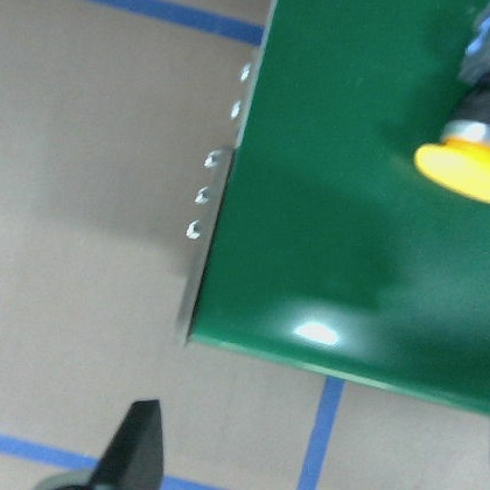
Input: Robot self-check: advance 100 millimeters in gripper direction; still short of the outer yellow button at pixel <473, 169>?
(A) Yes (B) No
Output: B
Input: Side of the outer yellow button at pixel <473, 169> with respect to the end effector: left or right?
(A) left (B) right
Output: B
